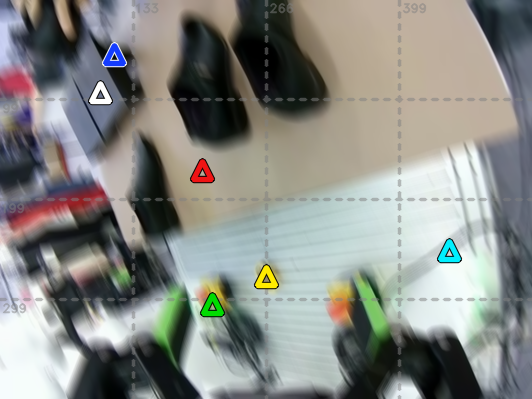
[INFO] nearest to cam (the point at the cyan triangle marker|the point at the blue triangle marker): The point at the cyan triangle marker
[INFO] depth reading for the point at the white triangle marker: 0.711 m
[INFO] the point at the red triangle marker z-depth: 0.624 m
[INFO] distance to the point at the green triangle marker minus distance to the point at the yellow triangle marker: 0.140 m
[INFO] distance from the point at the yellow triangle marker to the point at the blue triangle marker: 0.723 m
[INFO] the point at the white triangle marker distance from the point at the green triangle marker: 0.715 m
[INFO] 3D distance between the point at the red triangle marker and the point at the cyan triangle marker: 0.508 m
